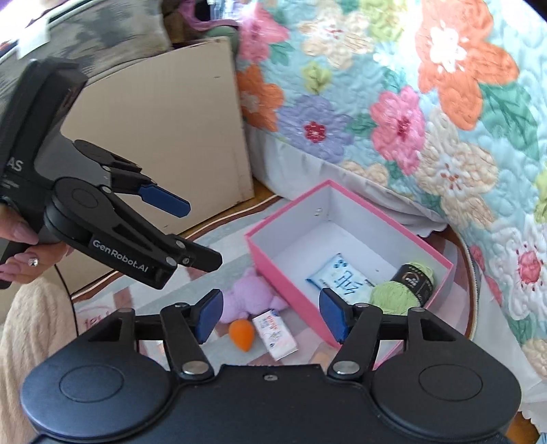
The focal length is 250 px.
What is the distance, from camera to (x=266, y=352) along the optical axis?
1.260ft

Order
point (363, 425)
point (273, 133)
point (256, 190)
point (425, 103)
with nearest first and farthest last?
point (363, 425)
point (425, 103)
point (273, 133)
point (256, 190)

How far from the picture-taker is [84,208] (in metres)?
0.108

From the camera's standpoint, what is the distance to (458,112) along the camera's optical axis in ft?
0.676

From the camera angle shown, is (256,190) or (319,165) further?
(256,190)

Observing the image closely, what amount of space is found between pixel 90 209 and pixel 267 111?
469mm

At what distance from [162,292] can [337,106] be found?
0.496m

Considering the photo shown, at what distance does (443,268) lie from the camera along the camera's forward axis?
33.4 cm

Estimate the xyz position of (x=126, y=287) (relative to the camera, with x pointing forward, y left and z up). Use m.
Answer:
(0.482, 0.313, -0.111)

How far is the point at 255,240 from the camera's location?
0.432 m

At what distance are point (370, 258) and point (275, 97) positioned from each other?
0.372m

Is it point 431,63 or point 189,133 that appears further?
point 189,133

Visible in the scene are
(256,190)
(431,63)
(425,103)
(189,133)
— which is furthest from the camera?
(256,190)

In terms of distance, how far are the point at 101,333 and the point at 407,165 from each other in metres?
0.444

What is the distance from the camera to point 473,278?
0.291 meters

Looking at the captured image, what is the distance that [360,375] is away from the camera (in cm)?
5.3

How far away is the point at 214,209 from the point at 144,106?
291 millimetres

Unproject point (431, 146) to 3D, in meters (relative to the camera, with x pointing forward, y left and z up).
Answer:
(0.283, -0.221, 0.124)

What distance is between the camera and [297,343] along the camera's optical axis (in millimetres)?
391

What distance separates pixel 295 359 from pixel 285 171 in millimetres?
395

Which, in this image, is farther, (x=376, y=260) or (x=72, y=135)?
(x=376, y=260)

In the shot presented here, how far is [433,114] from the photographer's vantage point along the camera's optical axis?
25.1 centimetres

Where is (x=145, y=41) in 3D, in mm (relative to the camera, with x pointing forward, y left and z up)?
(293, 210, 328)
